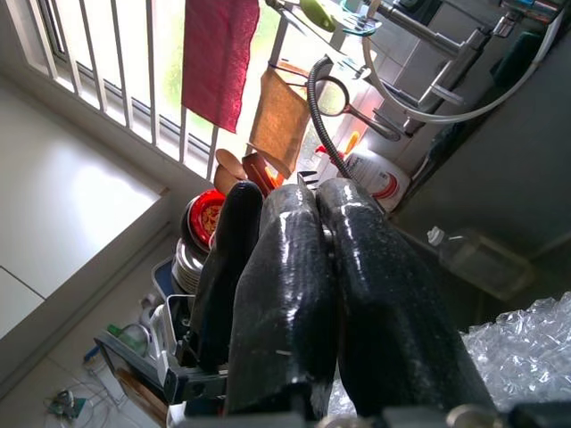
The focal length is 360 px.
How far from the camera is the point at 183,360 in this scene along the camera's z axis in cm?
18.6

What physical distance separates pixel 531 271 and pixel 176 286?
3.065 feet

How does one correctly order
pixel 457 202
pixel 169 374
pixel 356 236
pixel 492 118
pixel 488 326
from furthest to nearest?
1. pixel 457 202
2. pixel 492 118
3. pixel 169 374
4. pixel 488 326
5. pixel 356 236

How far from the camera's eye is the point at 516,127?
1.510 ft

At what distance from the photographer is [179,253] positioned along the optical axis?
102.0cm

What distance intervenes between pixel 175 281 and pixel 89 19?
76.7 centimetres

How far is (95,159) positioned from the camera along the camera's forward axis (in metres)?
1.128

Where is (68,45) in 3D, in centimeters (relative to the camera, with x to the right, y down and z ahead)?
(-62.5, -46.9, 100.7)

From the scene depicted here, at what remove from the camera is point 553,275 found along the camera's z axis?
0.512m

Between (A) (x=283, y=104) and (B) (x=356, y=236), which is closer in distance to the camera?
(B) (x=356, y=236)

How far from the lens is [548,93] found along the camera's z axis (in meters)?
0.421

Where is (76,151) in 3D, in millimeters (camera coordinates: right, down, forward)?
(-672, -181, 1127)

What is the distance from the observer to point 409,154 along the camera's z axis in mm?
639

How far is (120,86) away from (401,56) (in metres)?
0.832

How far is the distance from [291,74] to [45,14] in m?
0.853

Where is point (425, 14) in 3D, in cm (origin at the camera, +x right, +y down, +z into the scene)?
(19.4, -26.4, 47.7)

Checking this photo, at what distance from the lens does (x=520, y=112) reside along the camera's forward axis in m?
0.447

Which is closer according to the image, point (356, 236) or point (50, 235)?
point (356, 236)

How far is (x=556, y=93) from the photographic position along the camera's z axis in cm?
41.7

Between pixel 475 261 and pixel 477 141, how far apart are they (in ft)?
0.629

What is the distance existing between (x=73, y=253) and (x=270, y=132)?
65.2cm

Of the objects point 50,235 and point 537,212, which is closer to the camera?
point 537,212

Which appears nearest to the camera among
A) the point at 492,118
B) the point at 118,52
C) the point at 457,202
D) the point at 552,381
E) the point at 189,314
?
the point at 552,381
